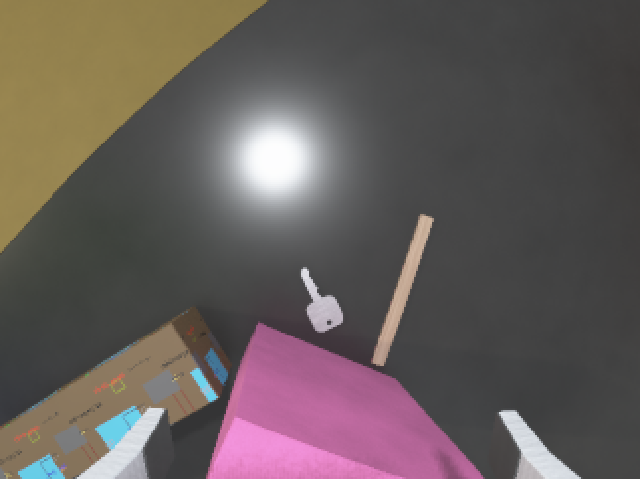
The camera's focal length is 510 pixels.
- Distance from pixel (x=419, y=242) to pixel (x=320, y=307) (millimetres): 90
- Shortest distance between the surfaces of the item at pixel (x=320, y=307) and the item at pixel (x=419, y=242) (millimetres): 32
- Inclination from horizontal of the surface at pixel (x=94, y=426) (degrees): 0
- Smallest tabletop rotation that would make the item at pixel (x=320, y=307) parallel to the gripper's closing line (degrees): 64
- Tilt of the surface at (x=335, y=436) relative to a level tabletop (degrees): 90
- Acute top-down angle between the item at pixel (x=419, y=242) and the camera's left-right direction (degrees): 71
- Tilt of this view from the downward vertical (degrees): 5
